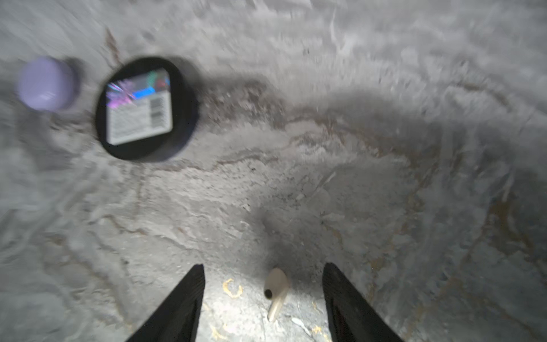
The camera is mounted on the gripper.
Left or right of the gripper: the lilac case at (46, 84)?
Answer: left
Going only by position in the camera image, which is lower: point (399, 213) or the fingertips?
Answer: the fingertips
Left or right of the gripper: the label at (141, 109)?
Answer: left
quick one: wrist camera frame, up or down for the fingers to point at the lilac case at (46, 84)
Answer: up
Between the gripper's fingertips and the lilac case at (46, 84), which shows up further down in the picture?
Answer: the gripper's fingertips
